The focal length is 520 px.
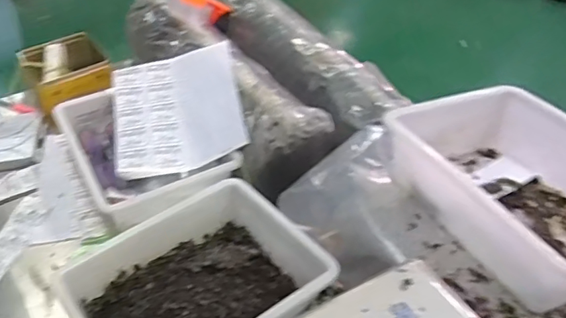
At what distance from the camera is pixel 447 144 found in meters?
0.900

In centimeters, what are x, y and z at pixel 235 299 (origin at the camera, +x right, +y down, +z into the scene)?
(-7.5, 22.1, 79.7)

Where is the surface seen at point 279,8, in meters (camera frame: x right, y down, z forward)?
(-0.012, -0.373, 1.312)

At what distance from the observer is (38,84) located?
4.019ft

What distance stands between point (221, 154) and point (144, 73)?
0.327m

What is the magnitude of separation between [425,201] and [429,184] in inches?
1.82

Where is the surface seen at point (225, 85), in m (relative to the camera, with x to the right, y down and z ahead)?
(-0.123, -0.154, 1.091)

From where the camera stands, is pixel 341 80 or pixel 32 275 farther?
pixel 341 80

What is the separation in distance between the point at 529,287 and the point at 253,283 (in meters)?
0.401

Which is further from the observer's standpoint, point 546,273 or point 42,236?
point 42,236

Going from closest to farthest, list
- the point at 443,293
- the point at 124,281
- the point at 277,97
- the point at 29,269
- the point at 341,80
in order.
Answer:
the point at 443,293 < the point at 124,281 < the point at 29,269 < the point at 277,97 < the point at 341,80

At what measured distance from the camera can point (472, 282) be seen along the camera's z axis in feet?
2.295

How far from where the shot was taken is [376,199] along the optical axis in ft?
2.703

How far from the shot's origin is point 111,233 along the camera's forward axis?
0.956 m

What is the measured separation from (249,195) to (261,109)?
0.210 m

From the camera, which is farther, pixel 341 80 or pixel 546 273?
pixel 341 80

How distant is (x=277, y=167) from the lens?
959 millimetres

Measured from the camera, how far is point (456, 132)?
2.974 ft

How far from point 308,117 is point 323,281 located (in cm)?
35.0

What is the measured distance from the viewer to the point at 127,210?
0.929 m

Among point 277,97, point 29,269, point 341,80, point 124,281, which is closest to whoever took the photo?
point 124,281

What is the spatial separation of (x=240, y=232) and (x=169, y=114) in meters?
0.324

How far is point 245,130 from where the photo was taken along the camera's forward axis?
1.013 meters
